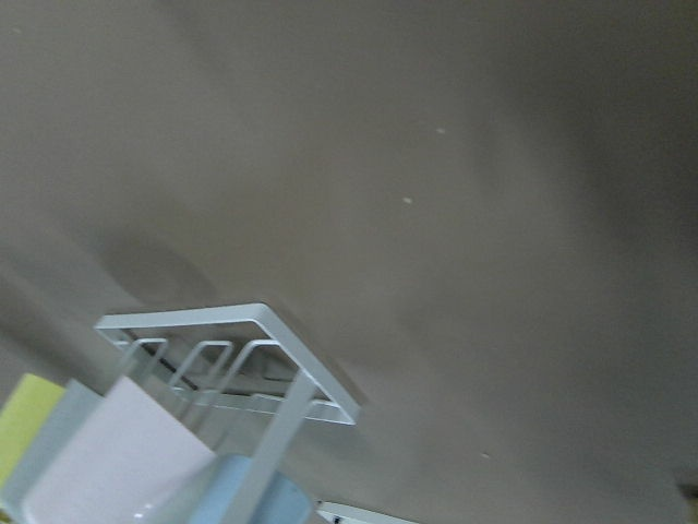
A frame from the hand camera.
Could you work out the distance between the spot at (93, 304) and the spot at (74, 466) (mm)? Leave out the unit.
186

Quick one: depth of the spot at (74, 466) (mm)? Leave out the unit.
310

What distance is the spot at (118, 278) from the camera at (mm)? Leave out the unit.
396

how far away is the spot at (93, 304) from the camera in this shot
Measure in mm. Leave out the unit.
461

Can you tell me which is farther away, the spot at (154, 477) or the spot at (681, 229)?
spot at (154, 477)

